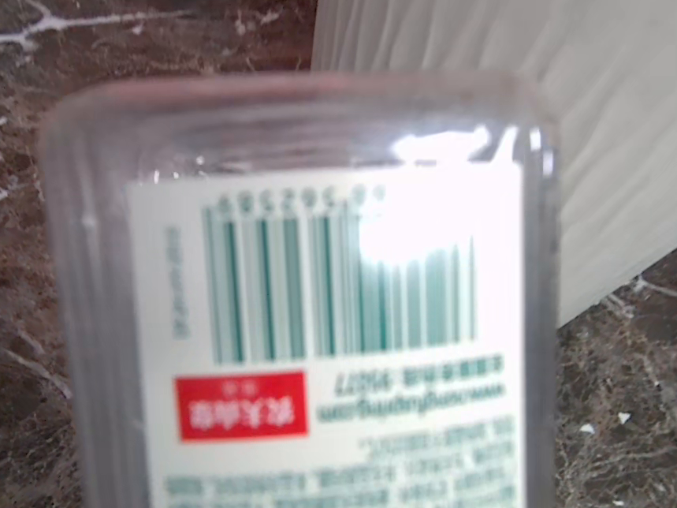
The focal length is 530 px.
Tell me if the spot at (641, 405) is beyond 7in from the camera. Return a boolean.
true
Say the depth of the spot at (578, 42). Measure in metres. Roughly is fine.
0.16m
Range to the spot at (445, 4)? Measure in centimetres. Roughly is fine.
18cm
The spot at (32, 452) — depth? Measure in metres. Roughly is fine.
0.24m
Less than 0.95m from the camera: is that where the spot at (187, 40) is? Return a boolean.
true
